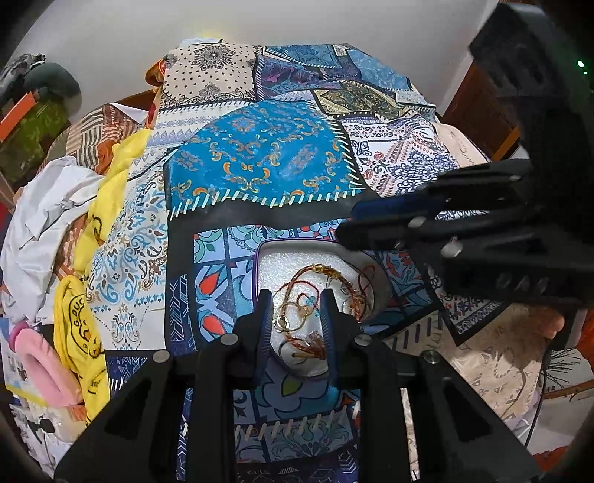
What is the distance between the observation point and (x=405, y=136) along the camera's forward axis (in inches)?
11.27

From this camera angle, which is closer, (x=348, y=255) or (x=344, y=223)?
(x=344, y=223)

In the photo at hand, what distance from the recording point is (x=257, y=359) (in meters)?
0.07

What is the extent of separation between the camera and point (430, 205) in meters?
0.11

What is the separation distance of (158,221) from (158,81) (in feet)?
1.71

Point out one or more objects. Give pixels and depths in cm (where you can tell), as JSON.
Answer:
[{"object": "patchwork bedspread", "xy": [260, 164], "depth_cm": 24.7}, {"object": "white tray", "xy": [281, 267], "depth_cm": 16.3}, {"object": "pink slipper", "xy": [45, 367]}]

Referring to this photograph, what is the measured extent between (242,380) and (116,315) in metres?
0.21

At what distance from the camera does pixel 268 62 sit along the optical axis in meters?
0.45

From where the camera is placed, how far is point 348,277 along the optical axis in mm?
164

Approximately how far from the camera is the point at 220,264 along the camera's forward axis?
0.18 meters

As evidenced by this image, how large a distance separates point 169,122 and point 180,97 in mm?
71

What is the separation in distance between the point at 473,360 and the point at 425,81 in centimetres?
218.0

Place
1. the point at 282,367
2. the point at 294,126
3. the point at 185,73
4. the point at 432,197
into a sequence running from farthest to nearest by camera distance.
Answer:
the point at 185,73 > the point at 294,126 > the point at 282,367 > the point at 432,197

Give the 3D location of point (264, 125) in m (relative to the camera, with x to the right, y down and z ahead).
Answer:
(-0.044, -0.148, 0.269)

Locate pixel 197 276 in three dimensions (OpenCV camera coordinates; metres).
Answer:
(-0.082, 0.030, 0.172)

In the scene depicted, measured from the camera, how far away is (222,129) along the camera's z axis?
24.6 cm

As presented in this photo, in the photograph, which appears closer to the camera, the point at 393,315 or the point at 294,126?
the point at 393,315

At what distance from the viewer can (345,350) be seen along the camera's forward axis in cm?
7.6
